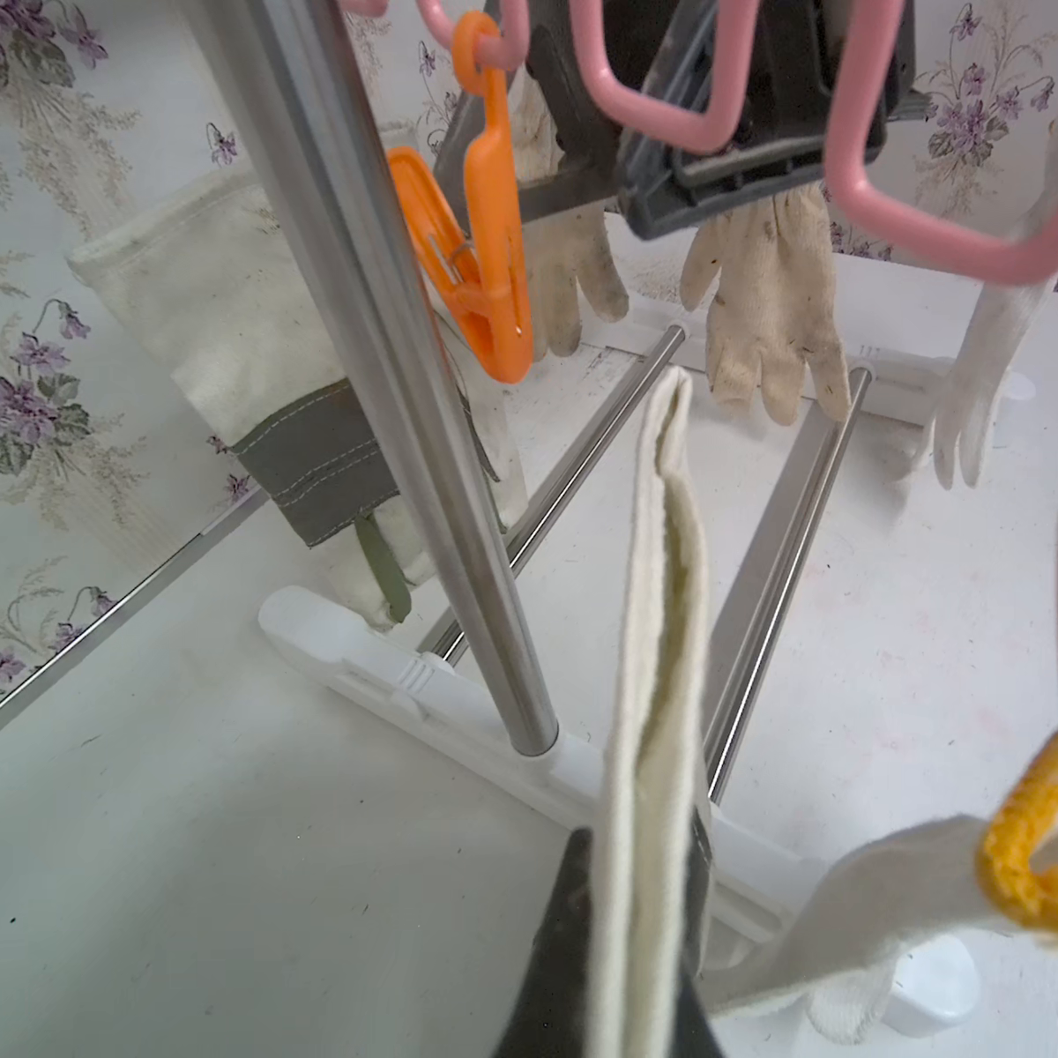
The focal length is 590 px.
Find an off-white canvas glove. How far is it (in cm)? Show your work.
Location: (776, 270)
Endpoints: (707, 317), (833, 301)
Span in the image = √((833 − 707)² + (317 − 301)²) = 127 px
Physical span ≈ 8.1 cm
Depth = focal length × physical span / span in the image = 590 × 8.1 / 127 = 37.6 cm
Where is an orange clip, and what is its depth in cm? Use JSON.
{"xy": [488, 306], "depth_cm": 15.3}
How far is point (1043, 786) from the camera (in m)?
0.088
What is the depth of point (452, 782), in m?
0.323
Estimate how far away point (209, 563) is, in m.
0.437
